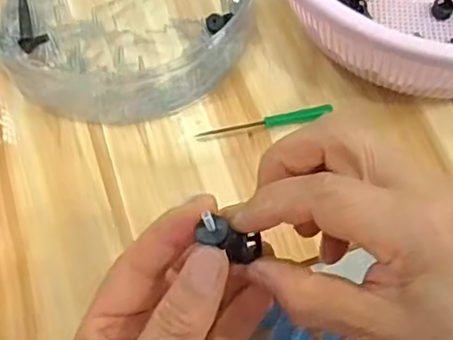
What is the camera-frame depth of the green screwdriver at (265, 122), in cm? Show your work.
Opposite edges: (196, 138), (333, 107)
True size parallel to the image plane: about 10.0 cm
Apparent size = sqrt((333 - 196)^2 + (138 - 107)^2) = 140 px
Focal length: about 600 px
Depth = focal length * true size / apparent size = 600 * 10.0 / 140 = 42.9 cm
